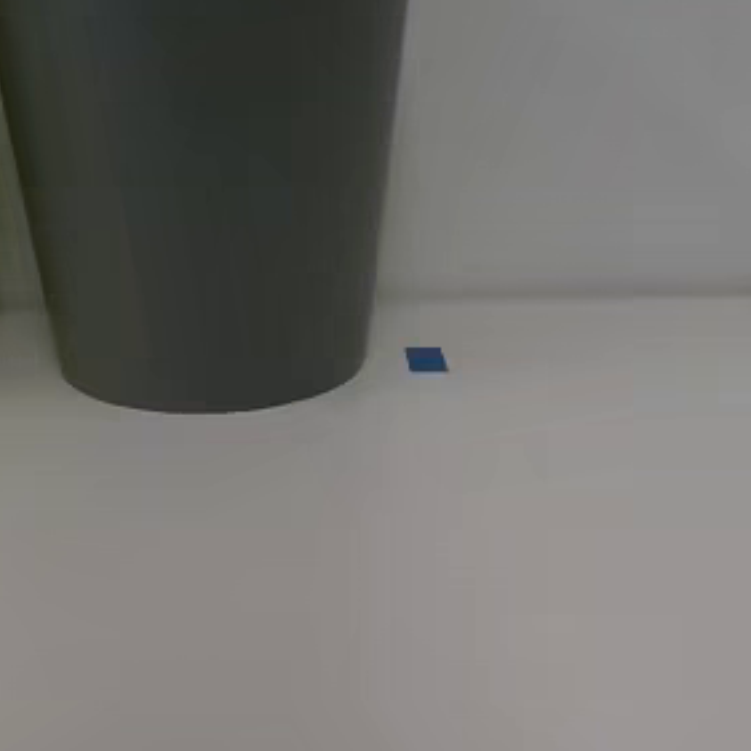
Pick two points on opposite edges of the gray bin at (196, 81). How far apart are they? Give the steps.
Physical size ≈ 16.5 cm
Opposite edges: (6, 112), (391, 112)
Size in pixels = 391 - 6 = 385 px
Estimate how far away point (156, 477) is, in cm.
42.1
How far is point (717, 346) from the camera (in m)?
0.548
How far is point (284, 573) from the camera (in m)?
0.353
